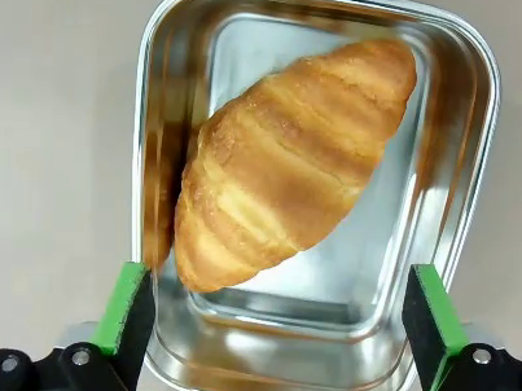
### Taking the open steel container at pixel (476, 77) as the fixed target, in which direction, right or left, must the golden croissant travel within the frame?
Right

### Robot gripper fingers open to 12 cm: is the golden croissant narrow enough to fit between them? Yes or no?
Yes

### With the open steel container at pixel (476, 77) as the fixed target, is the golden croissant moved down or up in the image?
Up

